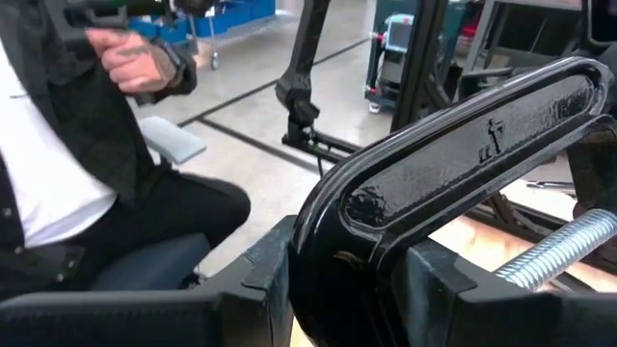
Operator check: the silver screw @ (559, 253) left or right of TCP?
Right.

